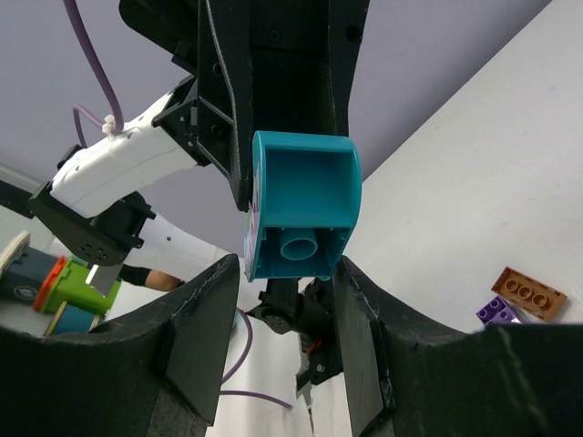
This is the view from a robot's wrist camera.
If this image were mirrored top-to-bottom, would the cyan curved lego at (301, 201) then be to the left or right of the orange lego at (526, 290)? Left.
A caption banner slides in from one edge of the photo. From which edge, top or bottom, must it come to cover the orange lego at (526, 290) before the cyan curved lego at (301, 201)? Bottom.
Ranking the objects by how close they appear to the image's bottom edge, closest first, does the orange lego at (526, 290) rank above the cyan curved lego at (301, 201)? Yes.
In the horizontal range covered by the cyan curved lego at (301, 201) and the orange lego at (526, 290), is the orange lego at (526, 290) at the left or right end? Right.
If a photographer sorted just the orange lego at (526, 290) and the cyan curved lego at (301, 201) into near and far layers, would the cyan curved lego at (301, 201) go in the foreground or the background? The foreground.
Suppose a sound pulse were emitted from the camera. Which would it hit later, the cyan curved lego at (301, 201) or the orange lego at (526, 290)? The orange lego.
